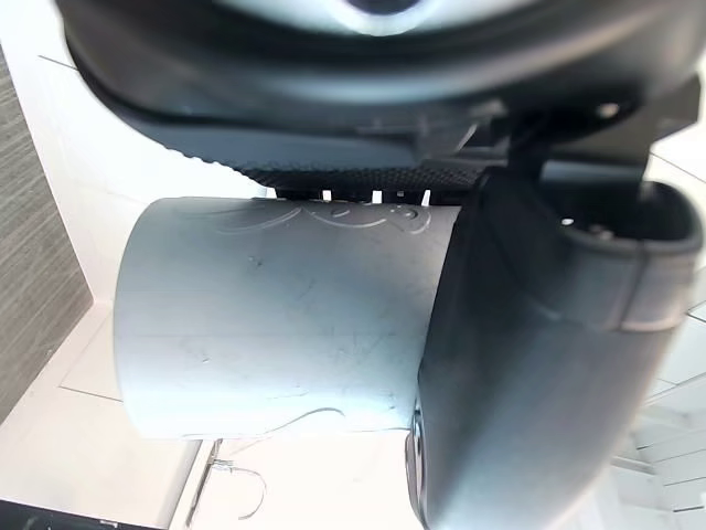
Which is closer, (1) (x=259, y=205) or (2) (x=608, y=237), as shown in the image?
(2) (x=608, y=237)

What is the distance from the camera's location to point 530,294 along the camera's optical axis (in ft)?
0.144

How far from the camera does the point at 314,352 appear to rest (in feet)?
0.253

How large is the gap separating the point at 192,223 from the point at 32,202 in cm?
152.8

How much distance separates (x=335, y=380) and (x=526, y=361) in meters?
0.045

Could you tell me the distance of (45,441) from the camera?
125.4 cm

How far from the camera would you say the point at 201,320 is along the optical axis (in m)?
0.077

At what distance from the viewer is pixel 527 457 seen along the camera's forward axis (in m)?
0.052

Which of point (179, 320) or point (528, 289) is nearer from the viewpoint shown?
point (528, 289)

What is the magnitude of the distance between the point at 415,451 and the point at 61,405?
6.098ft

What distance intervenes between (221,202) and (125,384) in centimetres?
5.1

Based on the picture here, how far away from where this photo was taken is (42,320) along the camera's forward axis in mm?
1328

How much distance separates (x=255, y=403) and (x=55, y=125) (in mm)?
1395

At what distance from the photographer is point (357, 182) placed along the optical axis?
81mm

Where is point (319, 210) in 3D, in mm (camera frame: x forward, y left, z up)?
(90, 13, 19)

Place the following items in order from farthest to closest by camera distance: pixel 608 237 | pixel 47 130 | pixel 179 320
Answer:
1. pixel 47 130
2. pixel 179 320
3. pixel 608 237

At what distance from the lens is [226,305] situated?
0.255ft

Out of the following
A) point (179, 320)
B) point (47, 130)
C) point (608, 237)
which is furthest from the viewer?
point (47, 130)

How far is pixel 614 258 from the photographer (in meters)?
0.037

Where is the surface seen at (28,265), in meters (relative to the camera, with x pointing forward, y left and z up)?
(1.175, 1.231, 0.056)

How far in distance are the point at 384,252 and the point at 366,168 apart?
2.4cm

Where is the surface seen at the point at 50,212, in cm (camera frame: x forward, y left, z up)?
(120.1, 117.2, 25.3)

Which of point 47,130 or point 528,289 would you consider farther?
point 47,130
